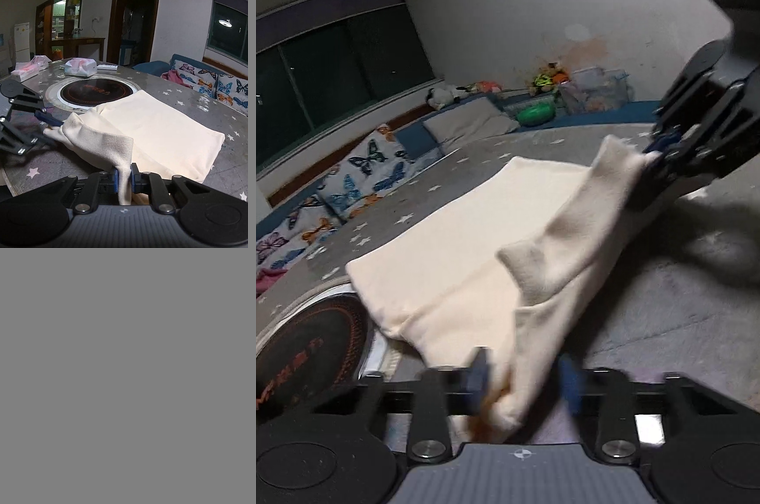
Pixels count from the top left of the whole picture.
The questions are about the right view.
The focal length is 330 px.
Please tell me the depth of the spot at (290, 197) as seen from the camera. No need to be exact. Write numbers in words.
One thousand seven hundred forty-eight millimetres.
Tell me if the garment at (456, 239) is beyond 720 millimetres from the camera.
No.
The spot at (472, 69) from the garment at (456, 239), distance? No need to be exact. Write numbers in words.
Two thousand eight hundred sixty-three millimetres.
Tell me: the spot at (694, 376) or the spot at (472, 69), which is nearer the camera?
The spot at (694, 376).
How far does the spot at (445, 89) lie from the point of view of this shot? No need to be exact. Write numbers in words.
Two thousand three hundred eighteen millimetres.
I'd like the distance from the camera to the spot at (420, 194). No need to be exact. Write numbers in words.
Five hundred thirty-eight millimetres.
